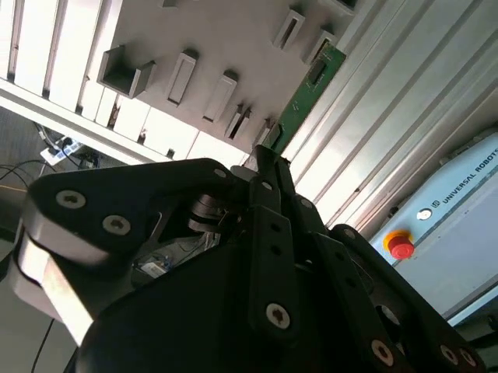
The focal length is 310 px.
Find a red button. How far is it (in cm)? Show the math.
Position in the image: (401, 249)
Edge pixels: (394, 237), (407, 258)
Size in pixels = √((407 - 394)² + (258 - 237)²) = 25 px
True size ≈ 3.1 cm
Depth = focal length · true size / size in pixels = 310 · 3.1 / 25 = 38.4 cm
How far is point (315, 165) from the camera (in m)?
0.393
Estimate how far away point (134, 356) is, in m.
0.053
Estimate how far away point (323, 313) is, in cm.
8.2
